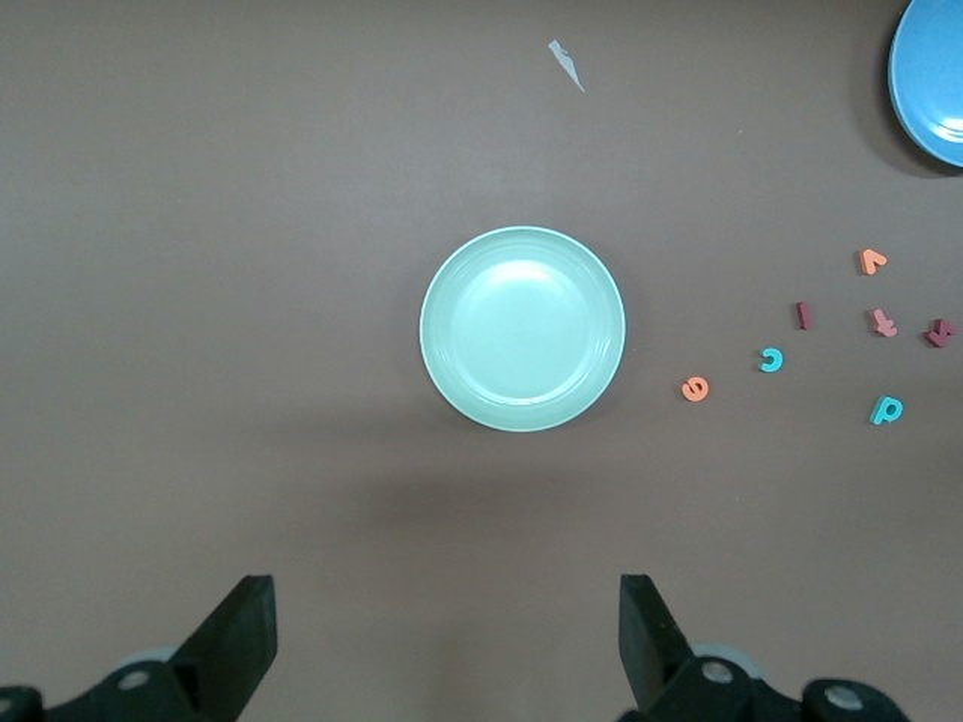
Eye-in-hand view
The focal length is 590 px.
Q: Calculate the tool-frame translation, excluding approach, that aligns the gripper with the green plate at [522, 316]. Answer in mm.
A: 46 millimetres right; 76 millimetres up
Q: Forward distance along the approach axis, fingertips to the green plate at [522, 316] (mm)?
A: 420 millimetres
